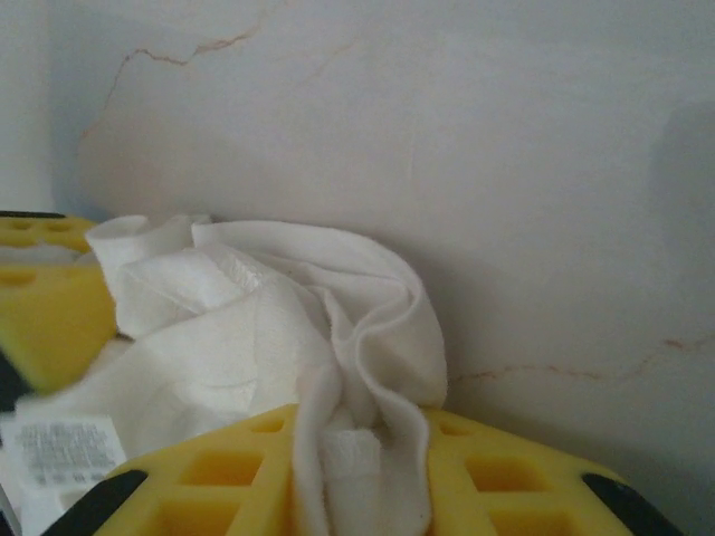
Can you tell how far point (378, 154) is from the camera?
Around 9.4 cm
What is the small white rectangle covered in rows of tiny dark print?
It is a label or tag with printed text.
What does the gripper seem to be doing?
Gripping a piece of white fabric
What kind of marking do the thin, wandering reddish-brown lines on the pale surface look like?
Veins
